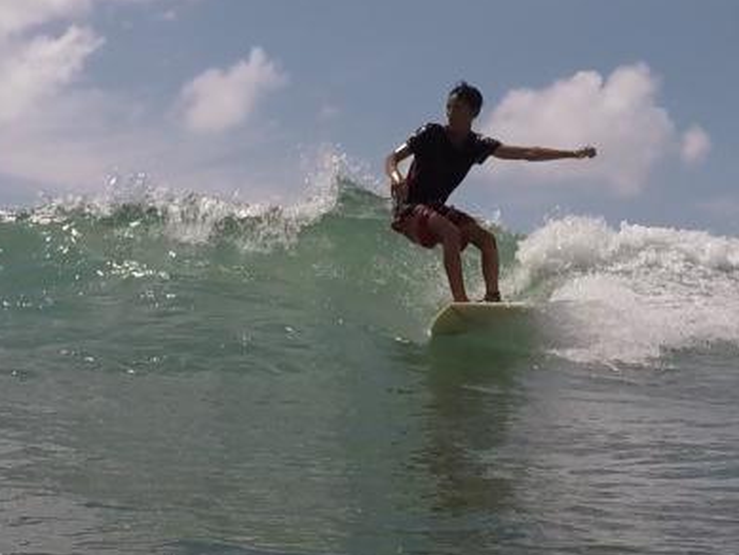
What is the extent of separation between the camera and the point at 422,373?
846 cm

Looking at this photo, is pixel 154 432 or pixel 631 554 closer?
pixel 631 554

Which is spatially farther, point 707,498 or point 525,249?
point 525,249

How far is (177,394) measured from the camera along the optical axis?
23.8 feet

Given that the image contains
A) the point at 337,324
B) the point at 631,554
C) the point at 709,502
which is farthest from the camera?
the point at 337,324

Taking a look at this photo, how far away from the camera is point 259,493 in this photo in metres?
4.82

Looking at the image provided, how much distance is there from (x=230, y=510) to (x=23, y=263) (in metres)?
8.11

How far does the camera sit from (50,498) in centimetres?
456

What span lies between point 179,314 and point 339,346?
157cm

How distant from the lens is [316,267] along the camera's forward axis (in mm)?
13295

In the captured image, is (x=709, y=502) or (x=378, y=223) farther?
(x=378, y=223)

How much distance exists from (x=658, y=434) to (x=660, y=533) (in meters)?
2.26

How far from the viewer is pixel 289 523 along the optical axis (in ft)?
14.1

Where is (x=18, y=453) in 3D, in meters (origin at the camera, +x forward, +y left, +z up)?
(5.40, 1.62, -0.81)

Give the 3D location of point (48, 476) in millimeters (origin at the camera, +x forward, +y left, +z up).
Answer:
(4975, 1362, -845)

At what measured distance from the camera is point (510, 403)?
729 centimetres

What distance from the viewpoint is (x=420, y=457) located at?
562 centimetres

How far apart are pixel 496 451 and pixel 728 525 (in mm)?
1746

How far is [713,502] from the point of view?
4531 millimetres

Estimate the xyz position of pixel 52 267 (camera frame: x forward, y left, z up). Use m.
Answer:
(11.77, 3.19, 0.11)

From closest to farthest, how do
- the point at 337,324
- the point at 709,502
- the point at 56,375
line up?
the point at 709,502
the point at 56,375
the point at 337,324

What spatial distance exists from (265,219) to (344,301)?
331 cm

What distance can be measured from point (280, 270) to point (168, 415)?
6261 millimetres
